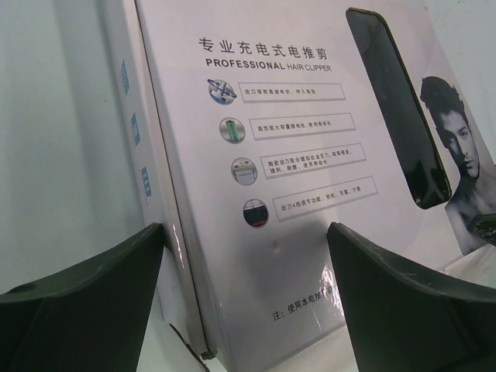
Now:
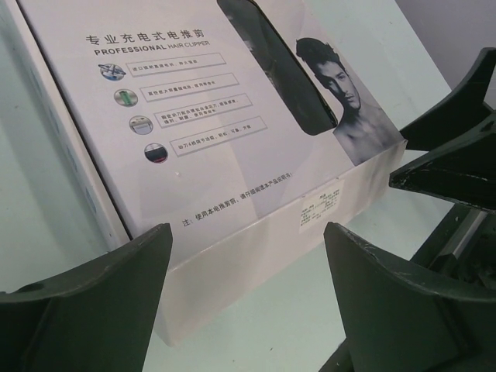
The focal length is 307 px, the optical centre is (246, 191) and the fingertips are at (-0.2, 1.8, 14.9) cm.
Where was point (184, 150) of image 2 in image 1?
[287, 213]
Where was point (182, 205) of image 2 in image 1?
[275, 290]
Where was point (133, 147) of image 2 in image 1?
[232, 201]
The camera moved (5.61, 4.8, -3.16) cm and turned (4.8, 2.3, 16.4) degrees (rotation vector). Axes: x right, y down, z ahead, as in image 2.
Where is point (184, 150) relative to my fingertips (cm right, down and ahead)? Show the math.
Match in image 1: (287, 213)
Lens distortion: small
Without the rotation = (287, 213) rotated by (-4.8, -2.3, -16.4) degrees = (283, 228)
Shift in x = 283 - 184 = 99 px
Pixels from centre = 283 - 246 = 37 px
Depth = (focal length * move right - pixels from centre * move ahead) / shift = (307 * 5.61 - 37 * (-3.16)) / 99 = (1722.27 - (-116.92)) / 99 = 1839.19 / 99 = 18.6 cm
Right of the camera = (x - centre x) * depth / focal length = (184 - 246) * 18.6 / 307 = -3.8 cm
Down from the camera = (y - centre y) * depth / focal length = (150 - 191) * 18.6 / 307 = -2.5 cm
Offset = (right, down, depth) - fingertips = (-3.8, -2.5, 18.6) - (-0.2, 1.8, 14.9) = (-3.6, -4.3, 3.7) cm
Would the fingertips close on that exact spot? no
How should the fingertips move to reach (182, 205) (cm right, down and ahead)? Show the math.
Match in image 1: (275, 290)
Lens distortion: small
Without the rotation = (275, 290) rotated by (-4.8, -2.3, -16.4) degrees = (295, 307)
Shift in x = 295 - 182 = 113 px
Pixels from centre = 295 - 246 = 49 px
Depth = (focal length * move right - pixels from centre * move ahead) / shift = (307 * 5.61 - 49 * (-3.16)) / 113 = (1722.27 - (-154.84)) / 113 = 1877.11 / 113 = 16.6 cm
Right of the camera = (x - centre x) * depth / focal length = (182 - 246) * 16.6 / 307 = -3.5 cm
Down from the camera = (y - centre y) * depth / focal length = (205 - 191) * 16.6 / 307 = 0.8 cm
Offset = (right, down, depth) - fingertips = (-3.5, 0.8, 16.6) - (-0.2, 1.8, 14.9) = (-3.3, -1.0, 1.7) cm
Would the fingertips close on that exact spot? no
